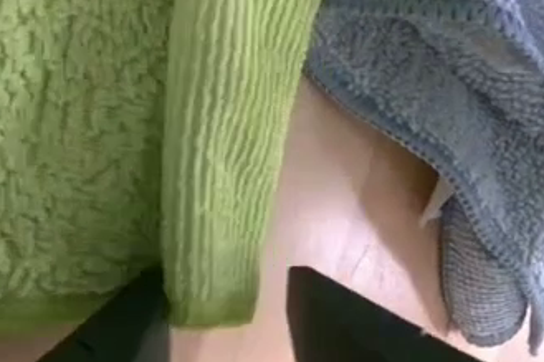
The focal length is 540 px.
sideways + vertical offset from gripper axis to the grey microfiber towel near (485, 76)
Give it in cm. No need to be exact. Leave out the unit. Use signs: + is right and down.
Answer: [6, -4]
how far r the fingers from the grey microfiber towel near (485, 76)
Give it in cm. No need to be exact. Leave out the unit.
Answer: 8
